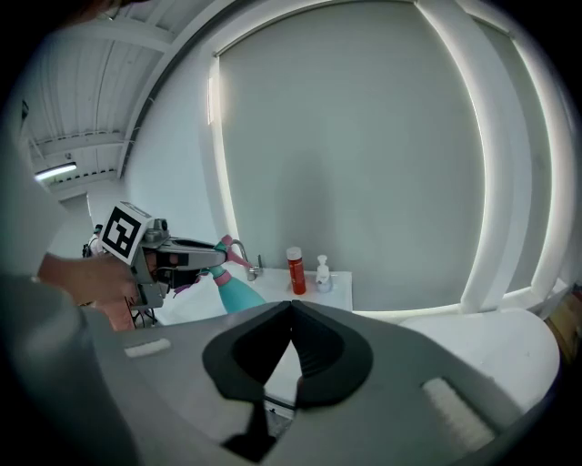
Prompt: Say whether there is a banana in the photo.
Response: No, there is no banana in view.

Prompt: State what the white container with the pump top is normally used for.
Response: It is normally used for dispensing a liquid such as soap or lotion.

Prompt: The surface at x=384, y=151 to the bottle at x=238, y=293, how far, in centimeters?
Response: 75.9 centimeters

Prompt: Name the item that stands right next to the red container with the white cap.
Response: A white pump dispenser stands next to the red container.

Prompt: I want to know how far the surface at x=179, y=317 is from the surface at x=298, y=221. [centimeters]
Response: 79.9 centimeters

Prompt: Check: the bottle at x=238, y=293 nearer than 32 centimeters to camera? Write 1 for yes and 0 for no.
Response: 1

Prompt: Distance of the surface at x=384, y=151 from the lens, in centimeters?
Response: 50.6 centimeters

